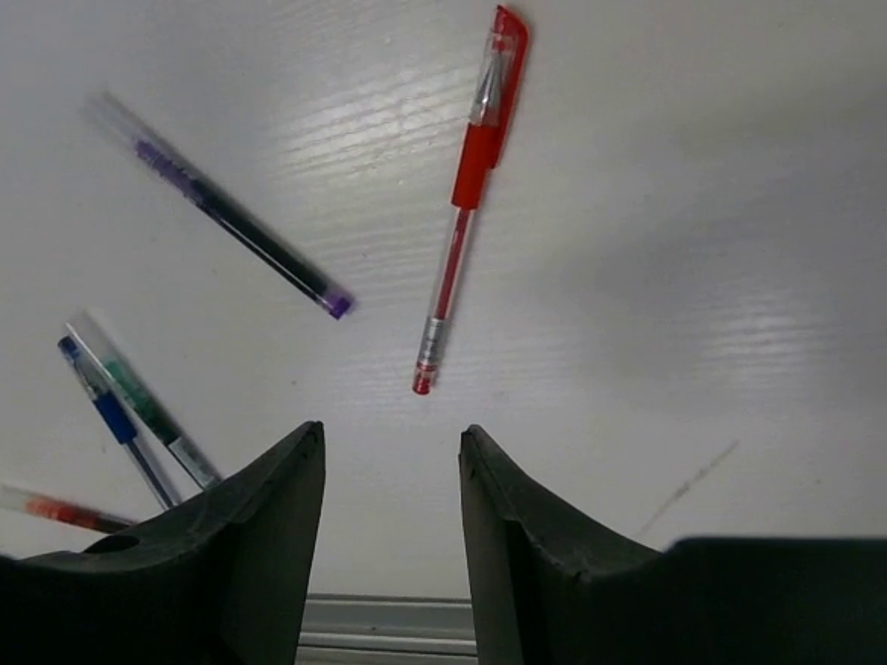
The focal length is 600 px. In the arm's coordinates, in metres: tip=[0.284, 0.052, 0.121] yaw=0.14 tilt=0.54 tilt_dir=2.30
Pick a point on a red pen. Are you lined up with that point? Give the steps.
Red pen: pixel (507, 46)
Where the gripper would land: (485, 302)
Offset right in the picture: about 0.005 m
Offset up in the picture: about 0.092 m
Picture right, in the arm's axes = (cos(yaw), sin(yaw)) = (cos(0.14), sin(0.14)) = (0.990, 0.140)
Picture up, in the arm's axes = (-sin(yaw), cos(yaw)) = (-0.140, 0.990)
Move = offset right * picture right + offset up * picture up = 0.005 * (0.990, 0.140) + 0.092 * (-0.140, 0.990) = (-0.008, 0.092) m
Target = tip + move = (0.284, 0.052) + (-0.008, 0.092) = (0.276, 0.144) m
Distance to move = sqrt((-0.008)^2 + 0.092^2) = 0.092 m
Lined up (within 0.02 m)? 0.092 >= 0.02, so no
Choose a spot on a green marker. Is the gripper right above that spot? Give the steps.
Green marker: pixel (87, 334)
Where the gripper would land: (485, 302)
Offset right in the picture: about -0.211 m
Offset up in the picture: about -0.038 m
Picture right, in the arm's axes = (cos(yaw), sin(yaw)) = (cos(0.14), sin(0.14)) = (0.990, 0.140)
Picture up, in the arm's axes = (-sin(yaw), cos(yaw)) = (-0.140, 0.990)
Move = offset right * picture right + offset up * picture up = -0.211 * (0.990, 0.140) + (-0.038) * (-0.140, 0.990) = (-0.204, -0.067) m
Target = tip + move = (0.284, 0.052) + (-0.204, -0.067) = (0.080, -0.015) m
Distance to move = sqrt((-0.204)^2 + (-0.067)^2) = 0.215 m
Lined up (within 0.02 m)? 0.215 >= 0.02, so no
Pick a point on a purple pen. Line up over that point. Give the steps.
Purple pen: pixel (107, 113)
Where the gripper would land: (485, 302)
Offset right in the picture: about -0.167 m
Offset up in the picture: about 0.071 m
Picture right, in the arm's axes = (cos(yaw), sin(yaw)) = (cos(0.14), sin(0.14)) = (0.990, 0.140)
Picture up, in the arm's axes = (-sin(yaw), cos(yaw)) = (-0.140, 0.990)
Move = offset right * picture right + offset up * picture up = -0.167 * (0.990, 0.140) + 0.071 * (-0.140, 0.990) = (-0.175, 0.047) m
Target = tip + move = (0.284, 0.052) + (-0.175, 0.047) = (0.109, 0.099) m
Distance to move = sqrt((-0.175)^2 + 0.047^2) = 0.181 m
Already lined up (within 0.02 m)? 0.181 >= 0.02, so no
